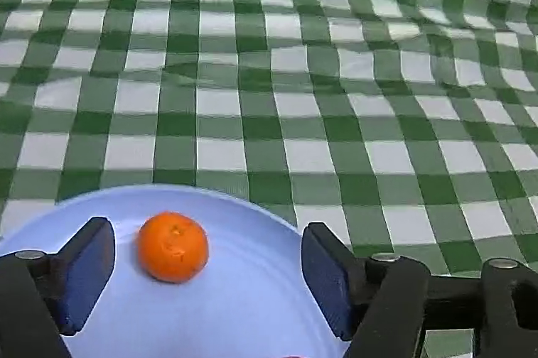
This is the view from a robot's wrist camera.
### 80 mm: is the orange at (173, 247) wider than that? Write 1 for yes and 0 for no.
0

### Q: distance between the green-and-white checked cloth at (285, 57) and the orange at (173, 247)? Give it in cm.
23.4 cm

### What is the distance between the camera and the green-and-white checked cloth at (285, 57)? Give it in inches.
17.7 in

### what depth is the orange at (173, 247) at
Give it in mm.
261 mm

